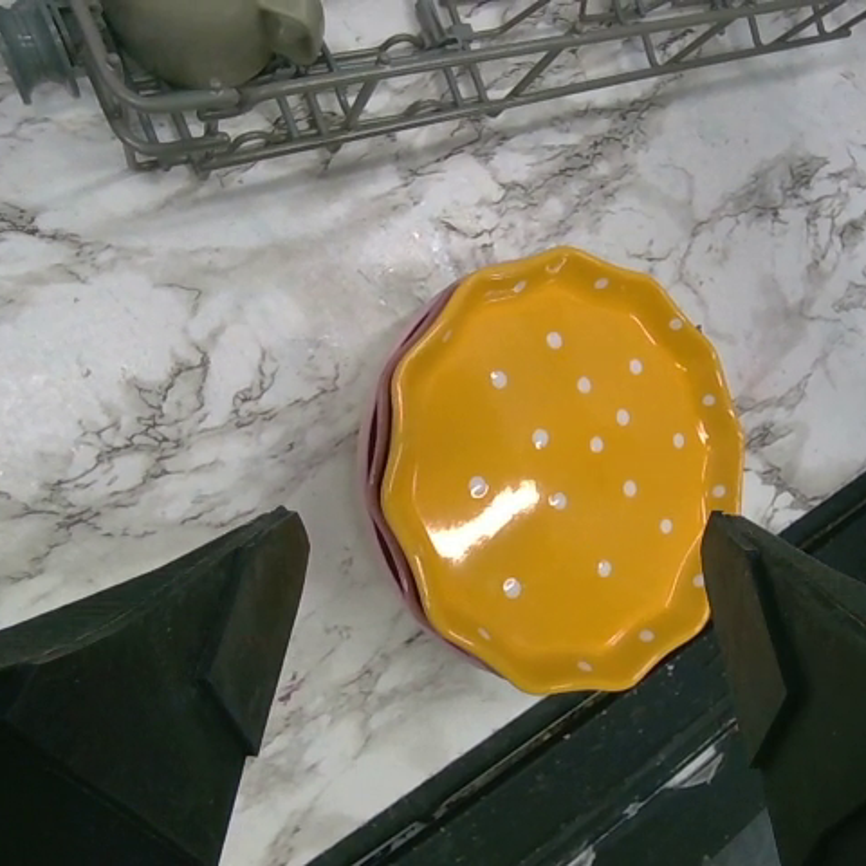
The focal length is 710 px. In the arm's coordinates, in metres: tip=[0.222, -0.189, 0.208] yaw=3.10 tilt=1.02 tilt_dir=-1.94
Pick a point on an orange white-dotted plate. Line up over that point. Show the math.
Orange white-dotted plate: pixel (567, 446)
Spot straight below the gripper: (322, 507)
Gap right in the picture ≈ 0.100 m
Gap up in the picture ≈ 0.027 m
Picture right, in the arm's axes = (cos(yaw), sin(yaw)) = (cos(3.10), sin(3.10)) = (-0.999, 0.042)
Picture up, in the arm's axes = (-sin(yaw), cos(yaw)) = (-0.042, -0.999)
Move = gap right · picture right + gap up · picture up = 0.100 · (-0.999, 0.042) + 0.027 · (-0.042, -0.999) = (-0.101, -0.023) m
Goal = tip + move = (0.222, -0.189) + (-0.101, -0.023) = (0.121, -0.212) m
Length of the move = √((-0.101)² + (-0.023)²) = 0.104 m
Lined up before the move (within 0.02 m)? 0.104 ≥ 0.02, so no
